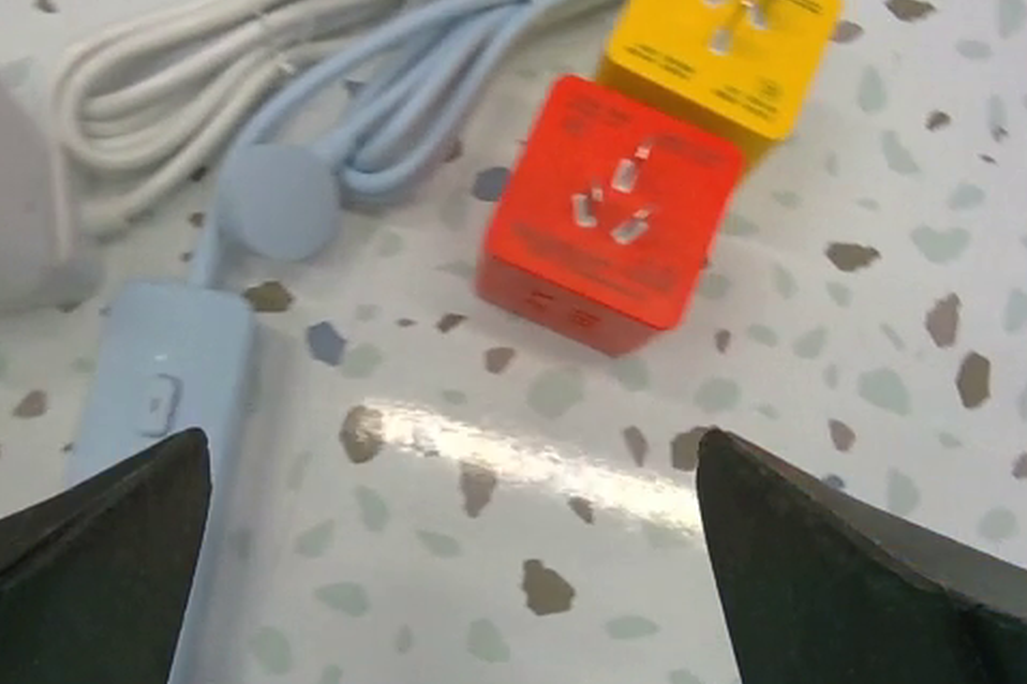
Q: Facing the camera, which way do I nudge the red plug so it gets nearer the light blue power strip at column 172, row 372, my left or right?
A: right
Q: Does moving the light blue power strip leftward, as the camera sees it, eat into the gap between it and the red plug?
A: no
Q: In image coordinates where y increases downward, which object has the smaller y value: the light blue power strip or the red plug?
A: the red plug
